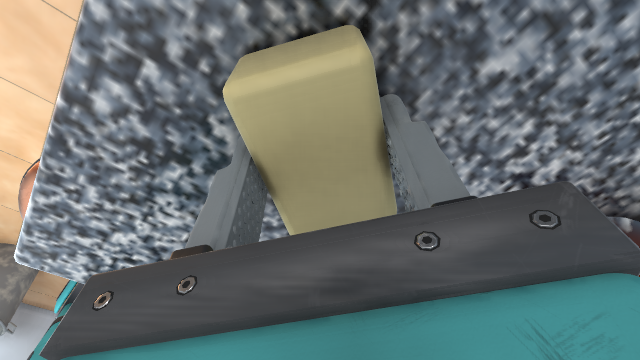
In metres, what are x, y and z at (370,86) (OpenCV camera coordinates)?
(0.017, -0.032, 0.107)

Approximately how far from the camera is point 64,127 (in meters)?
0.16

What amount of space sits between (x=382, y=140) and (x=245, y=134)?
2.07 inches

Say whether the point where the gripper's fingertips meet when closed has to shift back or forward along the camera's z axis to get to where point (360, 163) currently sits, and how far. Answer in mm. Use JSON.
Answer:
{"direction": "back", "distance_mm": 25}

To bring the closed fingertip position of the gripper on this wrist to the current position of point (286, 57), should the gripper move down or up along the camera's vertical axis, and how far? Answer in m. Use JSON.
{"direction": "up", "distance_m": 0.020}

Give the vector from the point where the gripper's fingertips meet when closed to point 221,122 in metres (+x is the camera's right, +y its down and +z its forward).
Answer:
(-0.050, -0.005, 0.006)

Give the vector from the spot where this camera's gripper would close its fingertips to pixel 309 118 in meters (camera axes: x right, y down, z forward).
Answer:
(-0.004, 0.001, -0.038)

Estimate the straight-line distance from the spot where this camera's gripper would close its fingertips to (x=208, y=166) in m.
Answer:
0.07

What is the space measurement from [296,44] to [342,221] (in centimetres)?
7.9

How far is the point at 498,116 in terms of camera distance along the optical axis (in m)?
0.16

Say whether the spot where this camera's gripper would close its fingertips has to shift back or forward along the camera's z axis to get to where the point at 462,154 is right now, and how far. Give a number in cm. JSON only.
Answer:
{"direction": "forward", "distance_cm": 2.1}

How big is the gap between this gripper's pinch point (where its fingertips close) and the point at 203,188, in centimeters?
8.2

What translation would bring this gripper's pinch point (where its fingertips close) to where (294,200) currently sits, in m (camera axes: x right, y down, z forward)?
(-0.012, 0.033, -0.014)

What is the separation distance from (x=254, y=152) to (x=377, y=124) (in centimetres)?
4.9

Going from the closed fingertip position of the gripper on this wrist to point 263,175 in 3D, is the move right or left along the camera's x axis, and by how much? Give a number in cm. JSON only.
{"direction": "left", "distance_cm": 2.4}

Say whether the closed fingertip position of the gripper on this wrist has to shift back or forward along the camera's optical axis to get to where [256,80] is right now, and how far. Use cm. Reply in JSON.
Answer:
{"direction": "back", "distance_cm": 4.5}

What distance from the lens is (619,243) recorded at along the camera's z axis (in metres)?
0.05

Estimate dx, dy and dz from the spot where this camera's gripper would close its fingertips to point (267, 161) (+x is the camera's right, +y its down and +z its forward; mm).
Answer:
(-21, 16, -27)

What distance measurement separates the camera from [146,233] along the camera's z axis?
0.678 feet

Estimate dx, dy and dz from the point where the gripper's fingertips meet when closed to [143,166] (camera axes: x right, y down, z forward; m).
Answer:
(-0.099, 0.016, 0.022)
